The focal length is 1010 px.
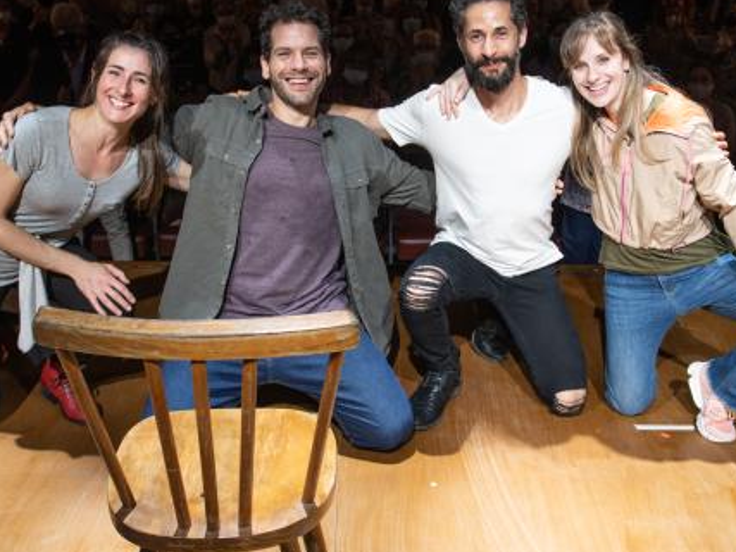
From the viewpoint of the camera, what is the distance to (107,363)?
3103mm

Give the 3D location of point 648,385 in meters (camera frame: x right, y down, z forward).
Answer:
(0.78, 0.30, 2.76)

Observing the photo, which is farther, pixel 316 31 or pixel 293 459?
pixel 316 31

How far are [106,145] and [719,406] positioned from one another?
1.73 metres

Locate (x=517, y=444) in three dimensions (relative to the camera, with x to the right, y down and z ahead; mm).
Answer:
(396, 443, 2651)

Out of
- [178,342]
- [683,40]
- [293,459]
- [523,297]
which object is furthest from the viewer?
[683,40]

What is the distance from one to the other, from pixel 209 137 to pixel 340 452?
2.84 ft

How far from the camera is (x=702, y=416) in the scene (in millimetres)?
2675

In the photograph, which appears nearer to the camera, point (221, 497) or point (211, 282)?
point (221, 497)

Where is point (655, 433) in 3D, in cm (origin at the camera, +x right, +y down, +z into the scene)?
(78, 43, 269)

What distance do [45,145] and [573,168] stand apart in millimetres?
1357

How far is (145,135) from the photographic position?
102 inches

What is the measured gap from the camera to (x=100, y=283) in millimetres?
2493

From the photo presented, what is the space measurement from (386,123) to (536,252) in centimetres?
55

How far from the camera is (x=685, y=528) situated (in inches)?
90.6

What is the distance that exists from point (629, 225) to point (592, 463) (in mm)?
643

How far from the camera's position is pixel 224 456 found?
1.83 meters

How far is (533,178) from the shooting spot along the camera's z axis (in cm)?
272

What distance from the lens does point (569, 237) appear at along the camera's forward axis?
12.0 feet

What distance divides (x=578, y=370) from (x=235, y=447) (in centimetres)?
122

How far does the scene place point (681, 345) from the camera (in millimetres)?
3197

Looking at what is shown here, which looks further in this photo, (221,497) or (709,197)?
(709,197)

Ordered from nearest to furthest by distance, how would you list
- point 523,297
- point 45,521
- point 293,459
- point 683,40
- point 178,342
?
point 178,342, point 293,459, point 45,521, point 523,297, point 683,40
